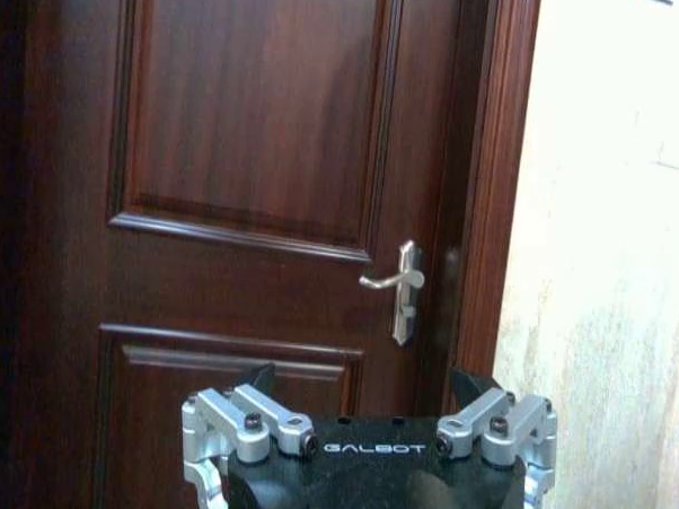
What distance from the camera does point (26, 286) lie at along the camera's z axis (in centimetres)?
62.4

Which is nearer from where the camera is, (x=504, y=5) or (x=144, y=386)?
(x=504, y=5)

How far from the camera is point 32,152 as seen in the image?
60.4cm

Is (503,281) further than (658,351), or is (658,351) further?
(658,351)

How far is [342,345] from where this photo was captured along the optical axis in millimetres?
730

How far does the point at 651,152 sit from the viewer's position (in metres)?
0.688

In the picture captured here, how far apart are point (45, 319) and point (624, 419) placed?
1.083 metres

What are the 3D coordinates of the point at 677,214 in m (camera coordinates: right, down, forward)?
(0.658, -0.057, 0.707)

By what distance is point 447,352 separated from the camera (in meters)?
0.668

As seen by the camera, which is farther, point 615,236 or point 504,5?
point 615,236

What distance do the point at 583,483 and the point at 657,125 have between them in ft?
1.757

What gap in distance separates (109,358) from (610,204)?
94.1 cm

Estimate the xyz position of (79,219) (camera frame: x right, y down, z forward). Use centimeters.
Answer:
(-44.0, -4.5, 63.2)

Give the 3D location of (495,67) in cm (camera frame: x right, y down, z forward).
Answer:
(26.5, -23.8, 61.8)

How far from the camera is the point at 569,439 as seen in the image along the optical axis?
707 millimetres

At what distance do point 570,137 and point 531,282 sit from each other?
0.684 ft

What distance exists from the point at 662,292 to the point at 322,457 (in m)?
0.865

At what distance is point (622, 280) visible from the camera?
0.697 metres

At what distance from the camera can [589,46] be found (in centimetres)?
65.4

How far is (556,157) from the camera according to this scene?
0.658m

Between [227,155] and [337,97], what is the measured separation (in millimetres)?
216
